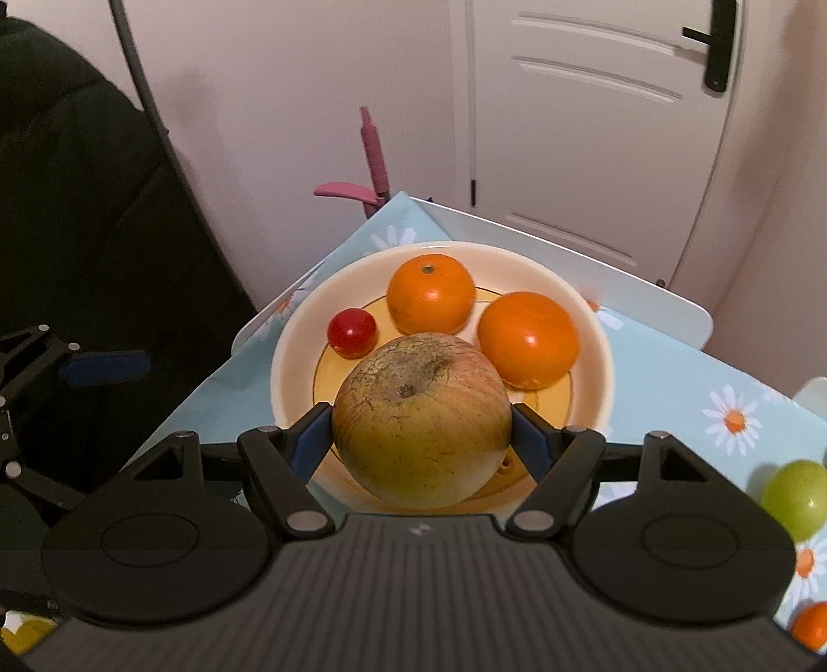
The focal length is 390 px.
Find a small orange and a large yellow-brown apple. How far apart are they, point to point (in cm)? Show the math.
Small orange: pixel (530, 339), depth ≈ 20.2 cm
Large yellow-brown apple: pixel (423, 409), depth ≈ 11.4 cm
Difference in the image plane ≈ 6.1 cm
Depth difference = 20.2 - 11.4 = 8.8 cm
Straight-line distance = √(difference in the image plane² + depth difference²) = √(6.1² + 8.8²) = 10.7 cm
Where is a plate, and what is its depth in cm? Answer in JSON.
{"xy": [308, 374], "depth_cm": 23.9}
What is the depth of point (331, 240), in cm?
95.1
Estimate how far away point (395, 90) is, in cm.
88.8
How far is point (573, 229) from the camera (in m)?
1.199
